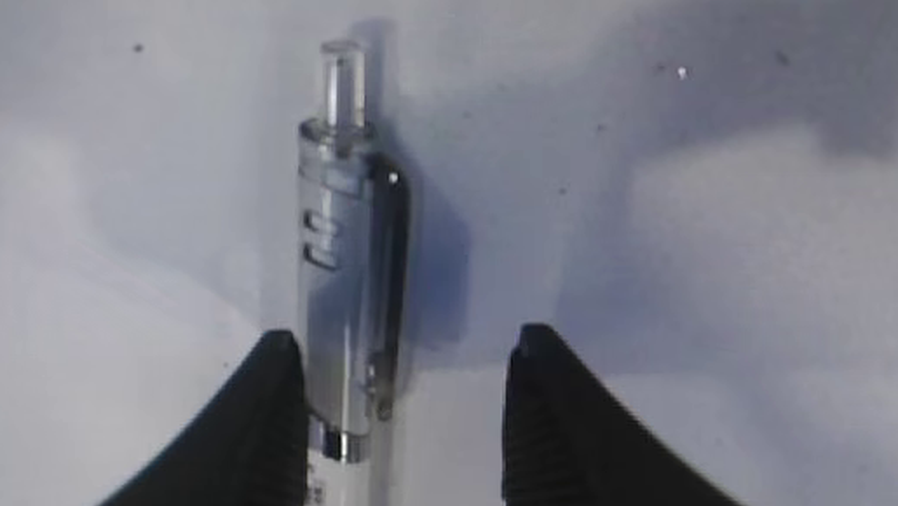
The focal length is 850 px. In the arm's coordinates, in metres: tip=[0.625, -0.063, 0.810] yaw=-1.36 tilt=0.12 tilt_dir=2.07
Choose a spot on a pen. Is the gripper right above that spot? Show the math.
Pen: pixel (354, 192)
Going straight down, the gripper lands at: (401, 325)
Offset right in the picture ≈ -0.006 m
Offset up in the picture ≈ 0.023 m
Picture right, in the arm's axes = (cos(yaw), sin(yaw)) = (cos(-1.36), sin(-1.36)) = (0.209, -0.978)
Picture up, in the arm's axes = (-sin(yaw), cos(yaw)) = (0.978, 0.209)
Move = offset right × picture right + offset up × picture up = -0.006 × (0.209, -0.978) + 0.023 × (0.978, 0.209) = (0.021, 0.011) m
New position = tip + move = (0.625, -0.063) + (0.021, 0.011) = (0.646, -0.052) m
Distance to move = √(0.021² + 0.011²) = 0.024 m
Lined up (within 0.02 m)? 0.024 ≥ 0.02, so no
